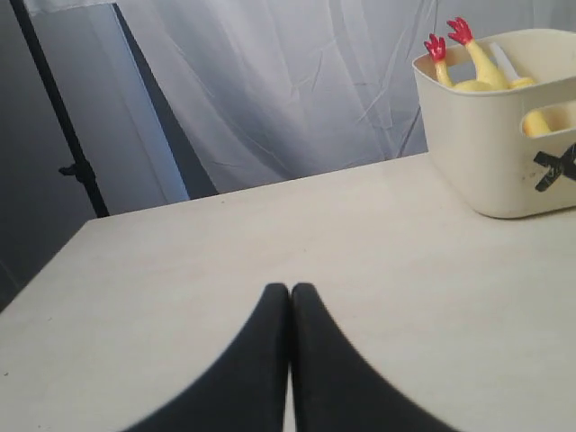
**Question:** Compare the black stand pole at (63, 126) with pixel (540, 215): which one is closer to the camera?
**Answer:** Pixel (540, 215)

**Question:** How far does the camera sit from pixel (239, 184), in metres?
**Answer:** 1.038 m

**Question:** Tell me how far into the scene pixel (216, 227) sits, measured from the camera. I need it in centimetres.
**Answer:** 64.6 cm

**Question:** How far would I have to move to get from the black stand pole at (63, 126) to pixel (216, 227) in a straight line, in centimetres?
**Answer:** 36.9 cm

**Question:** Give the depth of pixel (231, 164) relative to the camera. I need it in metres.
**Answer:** 1.003 m

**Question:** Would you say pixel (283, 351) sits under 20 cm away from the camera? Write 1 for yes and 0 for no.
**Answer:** 1

